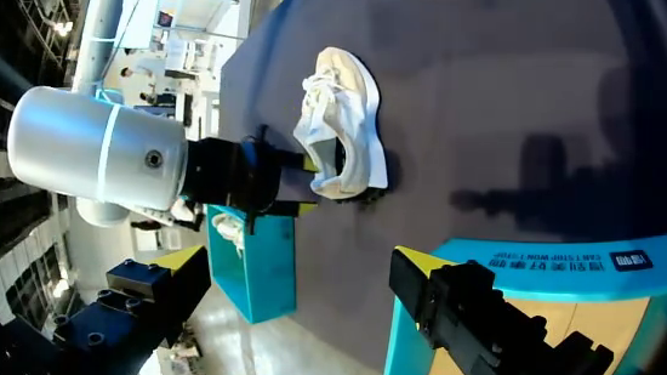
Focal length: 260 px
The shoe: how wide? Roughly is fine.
Approx. 14 cm.

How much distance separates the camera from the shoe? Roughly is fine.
Approx. 39 cm.

